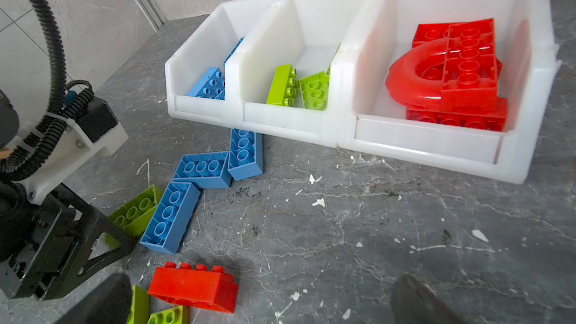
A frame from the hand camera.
the bins at (427, 142) lateral offset from jaws:
12.1 cm to the right
the bins at (427, 142) offset from fingertips along pointing direction:
10.6 cm
